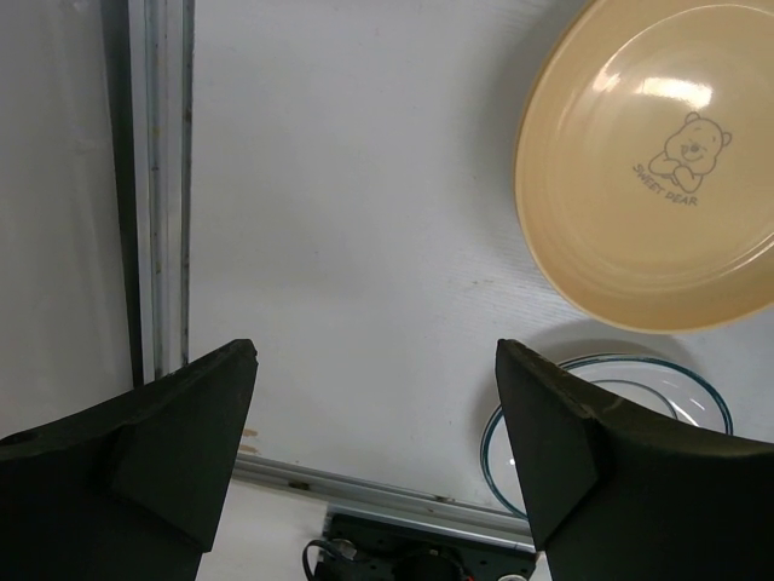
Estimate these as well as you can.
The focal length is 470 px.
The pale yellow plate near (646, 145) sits 0.21 metres from the gripper's fingertips.
